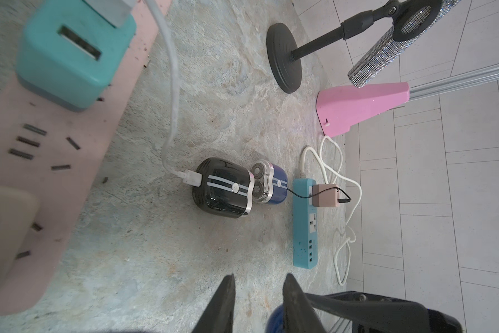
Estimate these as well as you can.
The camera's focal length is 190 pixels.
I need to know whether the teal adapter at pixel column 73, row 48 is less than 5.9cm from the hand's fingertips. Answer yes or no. no
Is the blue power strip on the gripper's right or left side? right
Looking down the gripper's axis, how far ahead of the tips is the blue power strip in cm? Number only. 21.3
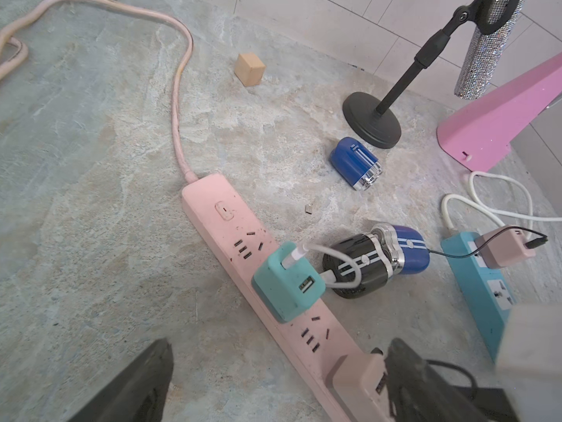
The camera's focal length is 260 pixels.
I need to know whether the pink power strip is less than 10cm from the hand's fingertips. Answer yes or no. no
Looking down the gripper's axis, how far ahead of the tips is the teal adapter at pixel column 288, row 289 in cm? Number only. 8.3
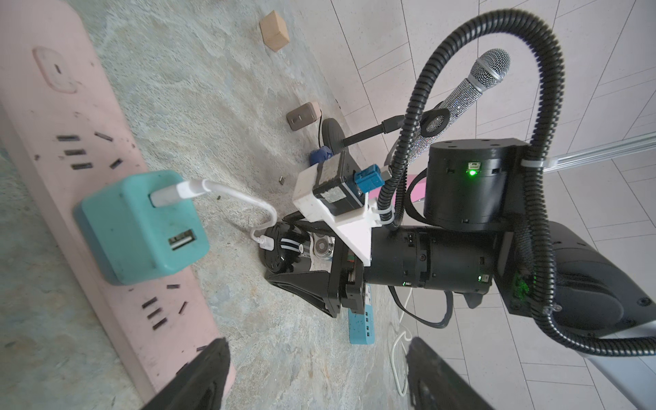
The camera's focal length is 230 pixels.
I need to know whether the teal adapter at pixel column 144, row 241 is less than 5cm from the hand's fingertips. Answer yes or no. no
